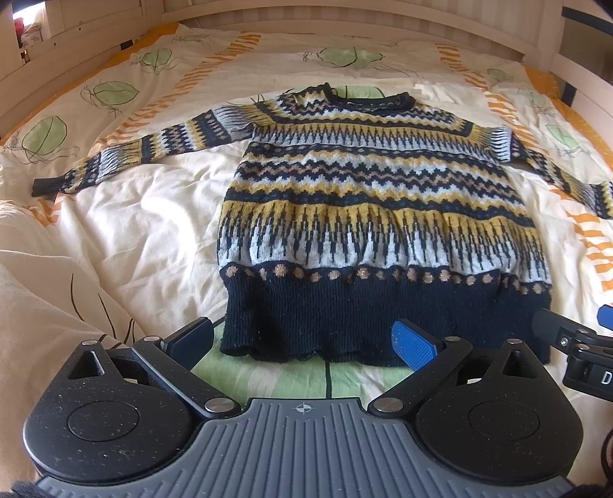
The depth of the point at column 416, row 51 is 0.856 meters.
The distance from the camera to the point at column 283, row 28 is 0.995 meters.
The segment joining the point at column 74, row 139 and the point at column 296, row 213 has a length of 0.569 meters.
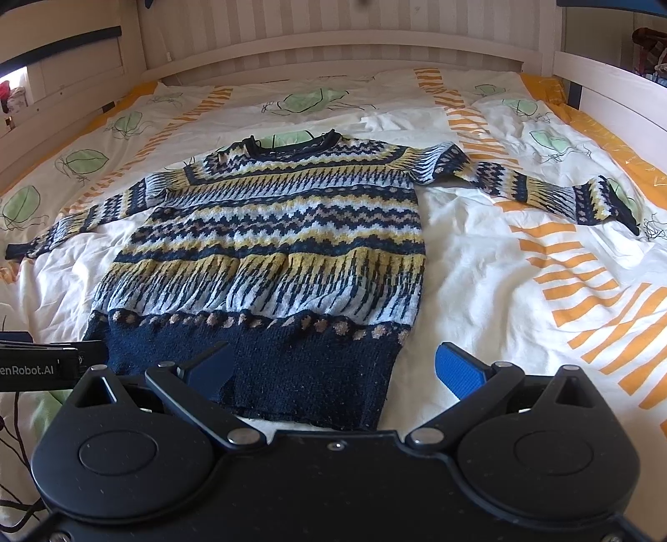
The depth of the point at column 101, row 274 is 0.321 meters.
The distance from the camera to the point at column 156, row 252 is 0.335 meters.
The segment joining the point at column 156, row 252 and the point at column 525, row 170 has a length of 0.581 meters.
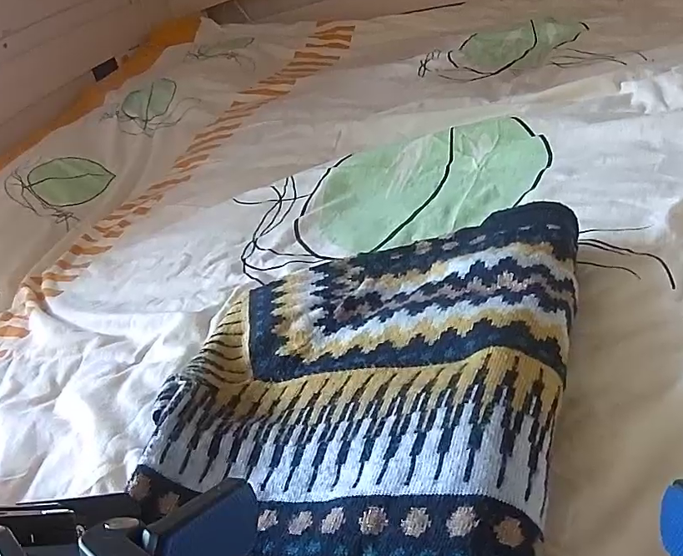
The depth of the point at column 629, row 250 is 0.376 meters.
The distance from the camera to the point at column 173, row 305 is 0.536 meters.
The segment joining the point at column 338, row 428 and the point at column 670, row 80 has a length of 0.557 meters.
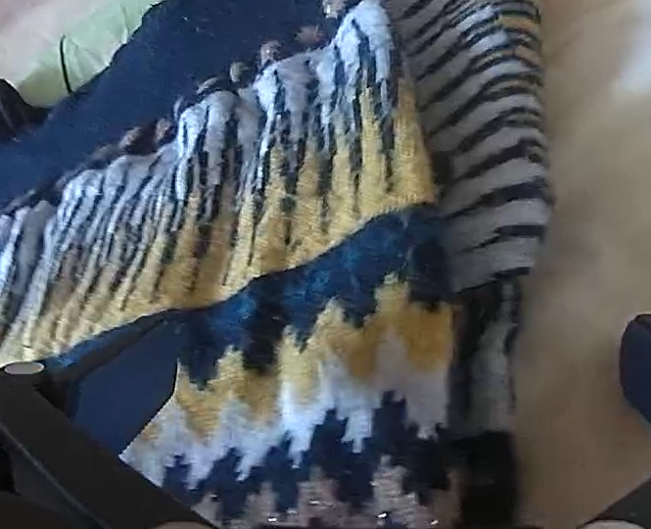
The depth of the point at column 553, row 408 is 0.140 meters.
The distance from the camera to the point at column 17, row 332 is 0.253 meters.
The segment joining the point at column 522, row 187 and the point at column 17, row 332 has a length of 0.190 meters.
